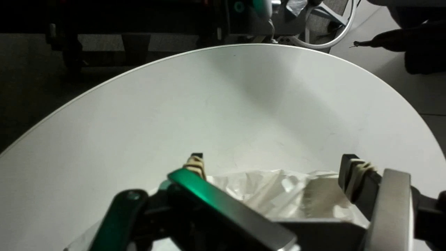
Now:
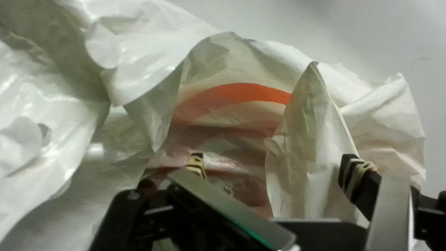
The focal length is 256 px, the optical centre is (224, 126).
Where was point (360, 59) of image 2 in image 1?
[296, 138]
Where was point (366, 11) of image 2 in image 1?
[295, 108]
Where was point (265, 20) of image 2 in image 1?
[234, 117]
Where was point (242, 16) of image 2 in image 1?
[218, 115]
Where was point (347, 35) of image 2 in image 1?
[286, 123]
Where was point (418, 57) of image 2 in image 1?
[328, 133]
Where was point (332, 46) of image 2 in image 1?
[278, 131]
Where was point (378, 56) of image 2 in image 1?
[306, 135]
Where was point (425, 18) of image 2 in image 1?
[328, 110]
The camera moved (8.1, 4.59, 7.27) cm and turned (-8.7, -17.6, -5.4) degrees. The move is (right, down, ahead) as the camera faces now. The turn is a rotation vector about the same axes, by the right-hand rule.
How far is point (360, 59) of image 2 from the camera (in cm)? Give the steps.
In image 1: (296, 138)
Lens distortion: small
Corrected for the turn = (296, 138) rotated by (8.7, 17.6, 5.4) degrees = (393, 110)
Parallax in y = 110 − 59 = 51 px
Pixels from centre = 110 − 126 = -16 px
Depth = (focal length × move down − pixels from centre × move ahead) / parallax = (256 × 4.59 − (-16) × 7.27) / 51 = (1175.04 − (-116.32)) / 51 = 1291.36 / 51 = 25.3 cm
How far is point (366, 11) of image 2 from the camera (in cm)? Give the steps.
In image 1: (295, 108)
Lens distortion: small
Corrected for the turn = (295, 108) rotated by (8.7, 17.6, 5.4) degrees = (398, 74)
Parallax in y = 74 − 11 = 63 px
Pixels from centre = 74 − 126 = -52 px
Depth = (focal length × move down − pixels from centre × move ahead) / parallax = (256 × 4.59 − (-52) × 7.27) / 63 = (1175.04 − (-378.04)) / 63 = 1553.08 / 63 = 24.7 cm
